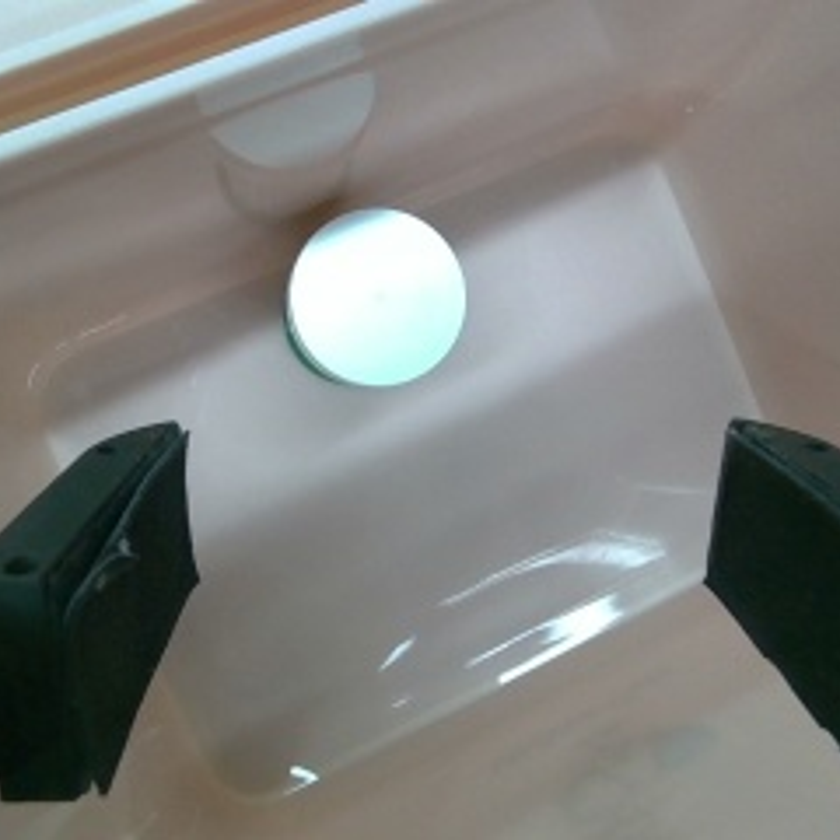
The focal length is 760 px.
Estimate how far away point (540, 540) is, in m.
0.237
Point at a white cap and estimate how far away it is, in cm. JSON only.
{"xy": [372, 295], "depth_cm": 17.1}
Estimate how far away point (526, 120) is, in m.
0.223
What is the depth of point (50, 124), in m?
0.095
